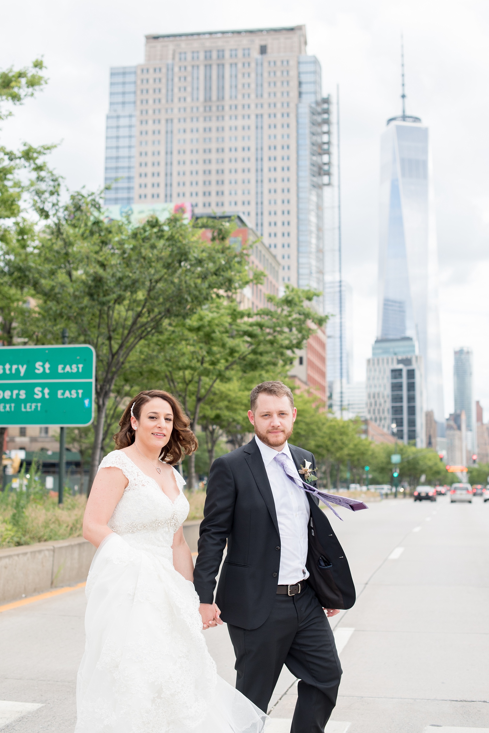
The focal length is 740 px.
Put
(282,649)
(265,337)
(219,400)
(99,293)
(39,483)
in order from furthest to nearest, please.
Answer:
(219,400) → (265,337) → (99,293) → (39,483) → (282,649)

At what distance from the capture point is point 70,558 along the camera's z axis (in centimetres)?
996

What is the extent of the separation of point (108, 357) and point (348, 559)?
801cm

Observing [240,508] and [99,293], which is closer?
[240,508]

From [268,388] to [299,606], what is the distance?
1.08m

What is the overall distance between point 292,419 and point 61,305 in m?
13.6

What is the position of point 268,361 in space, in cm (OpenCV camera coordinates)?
(71, -16, 2184)

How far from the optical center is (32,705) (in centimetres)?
491

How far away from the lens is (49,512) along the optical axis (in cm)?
1092

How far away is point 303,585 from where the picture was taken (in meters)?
3.69

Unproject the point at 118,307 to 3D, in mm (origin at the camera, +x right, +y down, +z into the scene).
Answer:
(-3164, -1490, 18625)

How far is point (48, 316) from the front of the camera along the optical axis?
17.3 m

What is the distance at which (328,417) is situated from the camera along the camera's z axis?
216 feet

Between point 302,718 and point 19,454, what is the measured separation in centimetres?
4828

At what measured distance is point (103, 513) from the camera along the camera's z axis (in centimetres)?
345

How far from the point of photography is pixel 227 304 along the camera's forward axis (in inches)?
926

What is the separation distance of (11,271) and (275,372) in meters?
9.97

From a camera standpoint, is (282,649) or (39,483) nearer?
(282,649)

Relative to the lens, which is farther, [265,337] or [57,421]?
[265,337]

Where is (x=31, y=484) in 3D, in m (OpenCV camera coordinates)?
(-3.43, 1.90, 11.97)

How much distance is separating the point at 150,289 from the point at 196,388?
32.5 feet

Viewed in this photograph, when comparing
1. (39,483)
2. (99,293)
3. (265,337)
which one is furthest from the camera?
(265,337)

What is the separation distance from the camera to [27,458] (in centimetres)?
7269
